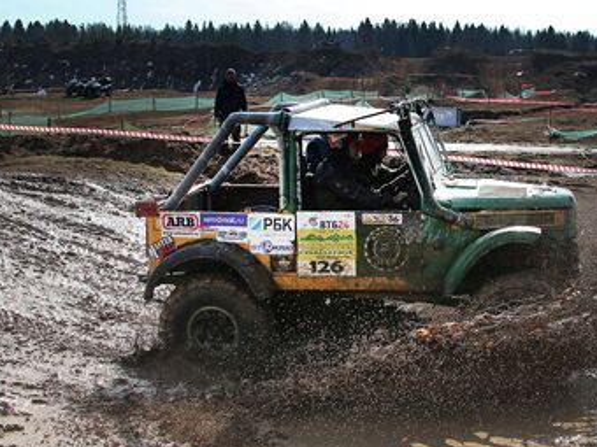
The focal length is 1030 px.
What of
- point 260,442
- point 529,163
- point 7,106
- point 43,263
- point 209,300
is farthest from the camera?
point 7,106

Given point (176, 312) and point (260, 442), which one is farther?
point (176, 312)

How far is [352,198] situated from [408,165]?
0.51 metres

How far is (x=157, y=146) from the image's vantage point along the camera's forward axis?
1819cm

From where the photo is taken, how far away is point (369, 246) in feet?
25.1

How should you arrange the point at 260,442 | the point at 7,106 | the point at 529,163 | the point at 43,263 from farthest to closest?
the point at 7,106 > the point at 529,163 > the point at 43,263 > the point at 260,442

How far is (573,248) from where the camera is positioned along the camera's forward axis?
7693 millimetres

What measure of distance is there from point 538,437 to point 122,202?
30.1ft

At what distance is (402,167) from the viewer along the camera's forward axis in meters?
8.23

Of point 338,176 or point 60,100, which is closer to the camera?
point 338,176

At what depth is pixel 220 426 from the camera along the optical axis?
6.89 metres

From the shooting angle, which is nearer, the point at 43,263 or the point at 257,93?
the point at 43,263

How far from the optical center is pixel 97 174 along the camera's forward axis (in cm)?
1549

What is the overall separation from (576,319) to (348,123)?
222 centimetres

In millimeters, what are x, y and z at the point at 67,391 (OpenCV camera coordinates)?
(-1676, 1238, 7883)

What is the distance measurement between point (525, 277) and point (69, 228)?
6837 millimetres

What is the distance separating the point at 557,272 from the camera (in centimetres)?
746

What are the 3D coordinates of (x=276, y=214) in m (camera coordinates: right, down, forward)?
(-0.16, -0.07, 7.84)

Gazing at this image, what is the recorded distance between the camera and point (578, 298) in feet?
24.6

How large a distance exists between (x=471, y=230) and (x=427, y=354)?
1024 millimetres

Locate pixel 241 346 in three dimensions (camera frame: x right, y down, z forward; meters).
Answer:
(-0.42, 0.92, 7.88)

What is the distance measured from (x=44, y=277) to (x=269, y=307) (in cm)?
367

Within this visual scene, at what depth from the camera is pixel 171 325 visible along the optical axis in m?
8.05
